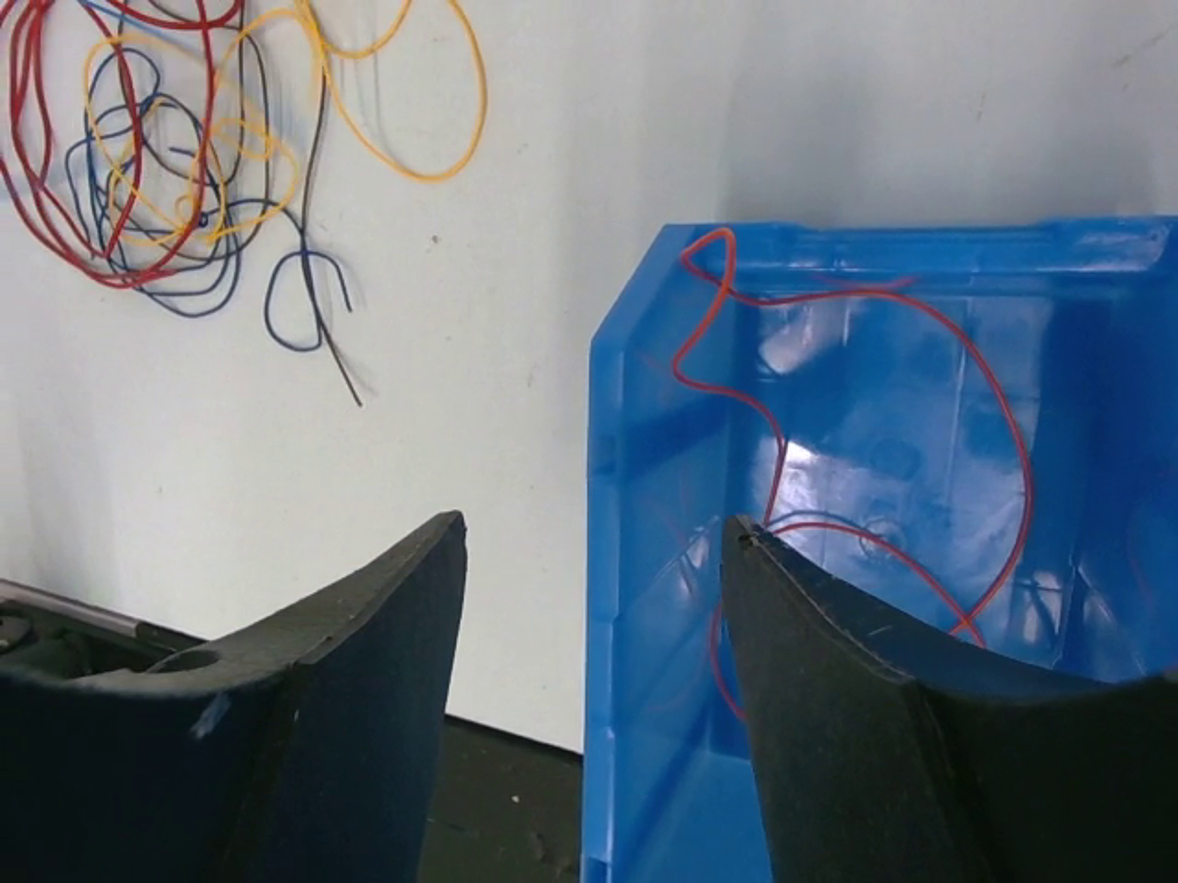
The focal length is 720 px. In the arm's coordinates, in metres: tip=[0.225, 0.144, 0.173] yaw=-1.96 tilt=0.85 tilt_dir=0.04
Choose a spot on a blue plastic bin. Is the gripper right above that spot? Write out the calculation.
Blue plastic bin: at (902, 446)
Where the gripper would land: (762, 439)
Offset right in the picture ≈ 0.052 m
Offset up in the picture ≈ 0.000 m
Picture right, in the arm's axes = (cos(yaw), sin(yaw)) = (cos(-1.96), sin(-1.96)) = (-0.379, -0.925)
Picture up, in the arm's axes = (-sin(yaw), cos(yaw)) = (0.925, -0.379)
Move = offset right * picture right + offset up * picture up = 0.052 * (-0.379, -0.925) + 0.000 * (0.925, -0.379) = (-0.020, -0.048) m
New position = tip + move = (0.225, 0.144) + (-0.020, -0.048) = (0.205, 0.096) m
Length of the move = sqrt((-0.020)^2 + (-0.048)^2) = 0.052 m
Lined up (within 0.02 m)? 0.052 >= 0.02, so no
